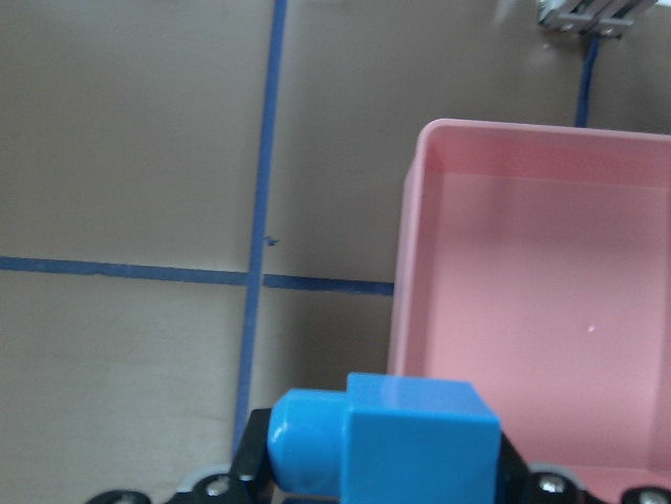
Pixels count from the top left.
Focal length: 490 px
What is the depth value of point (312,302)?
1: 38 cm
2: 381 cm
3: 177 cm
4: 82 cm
1
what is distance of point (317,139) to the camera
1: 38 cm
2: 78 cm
1
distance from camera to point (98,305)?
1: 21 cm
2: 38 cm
2
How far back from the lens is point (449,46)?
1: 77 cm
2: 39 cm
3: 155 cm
2
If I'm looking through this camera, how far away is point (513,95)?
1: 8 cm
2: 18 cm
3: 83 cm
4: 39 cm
4
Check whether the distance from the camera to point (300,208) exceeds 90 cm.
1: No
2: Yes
1
